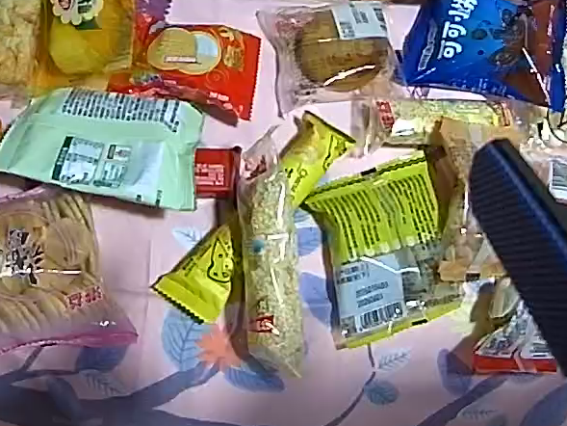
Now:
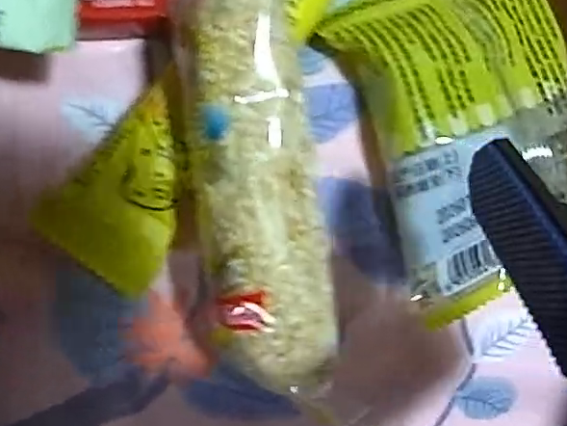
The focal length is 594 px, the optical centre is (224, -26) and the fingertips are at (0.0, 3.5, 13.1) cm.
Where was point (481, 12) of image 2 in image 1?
[391, 195]
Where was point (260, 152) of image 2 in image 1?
[275, 258]
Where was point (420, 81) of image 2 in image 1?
[352, 230]
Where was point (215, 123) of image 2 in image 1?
[257, 245]
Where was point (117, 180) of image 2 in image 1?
[205, 268]
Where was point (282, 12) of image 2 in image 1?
[289, 200]
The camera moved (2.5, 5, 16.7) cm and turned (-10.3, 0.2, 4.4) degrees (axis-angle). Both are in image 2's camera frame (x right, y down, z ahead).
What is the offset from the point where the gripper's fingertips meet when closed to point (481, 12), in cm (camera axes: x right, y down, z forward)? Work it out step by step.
Match in image 1: (391, 195)
Lens distortion: too large to triangulate
Depth ~ 16.6 cm
Right of the camera ~ 7.7 cm
Down from the camera ~ 1.1 cm
Offset = (right, down, depth) - fingertips = (7.7, 1.1, 16.6) - (0.0, 3.5, 13.1) = (7.7, -2.4, 3.5) cm
Would closing now pinch that exact spot? no
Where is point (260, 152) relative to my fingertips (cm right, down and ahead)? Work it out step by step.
Match in image 1: (275, 258)
Lens distortion: too large to triangulate
Depth ~ 12.1 cm
Right of the camera = (x - centre x) * depth / focal length = (260 - 224) * 12.1 / 594 = 0.7 cm
Down from the camera = (y - centre y) * depth / focal length = (152 - (-26)) * 12.1 / 594 = 3.6 cm
Offset = (right, down, depth) - fingertips = (0.7, 3.6, 12.1) - (0.0, 3.5, 13.1) = (0.7, 0.1, -1.0) cm
Would closing now pinch that exact spot? yes
